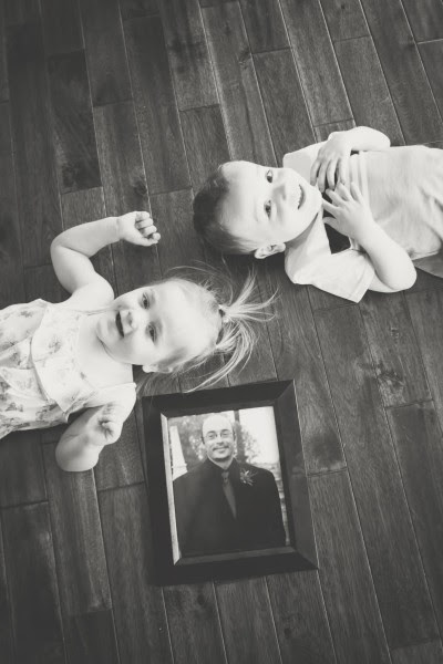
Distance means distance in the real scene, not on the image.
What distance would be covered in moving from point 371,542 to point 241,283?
629mm

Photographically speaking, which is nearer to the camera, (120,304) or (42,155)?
(120,304)

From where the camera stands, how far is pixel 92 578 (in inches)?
41.3

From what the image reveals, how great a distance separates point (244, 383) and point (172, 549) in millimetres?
376

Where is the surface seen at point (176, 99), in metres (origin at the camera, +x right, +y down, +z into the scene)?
(-0.12, -0.61, 1.33)

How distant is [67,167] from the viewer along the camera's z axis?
1.30m

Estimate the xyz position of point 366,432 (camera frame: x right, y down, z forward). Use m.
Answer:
(0.32, 0.22, 1.13)

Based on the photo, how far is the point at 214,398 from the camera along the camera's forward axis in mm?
1132

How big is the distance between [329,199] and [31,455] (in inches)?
34.4

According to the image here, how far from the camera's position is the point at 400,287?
45.6 inches

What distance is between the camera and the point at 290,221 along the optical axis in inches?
42.0

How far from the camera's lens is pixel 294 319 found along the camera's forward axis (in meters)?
1.19

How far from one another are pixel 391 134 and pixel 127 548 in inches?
45.4

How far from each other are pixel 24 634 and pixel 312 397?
29.9 inches

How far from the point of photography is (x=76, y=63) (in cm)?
138

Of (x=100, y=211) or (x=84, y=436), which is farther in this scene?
(x=100, y=211)

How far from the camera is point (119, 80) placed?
4.44 feet

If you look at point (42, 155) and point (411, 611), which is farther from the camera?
point (42, 155)

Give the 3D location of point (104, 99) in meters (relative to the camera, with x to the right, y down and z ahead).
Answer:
(-0.31, -0.61, 1.34)

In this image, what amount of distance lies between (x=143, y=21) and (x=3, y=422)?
3.65 ft

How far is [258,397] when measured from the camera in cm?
113
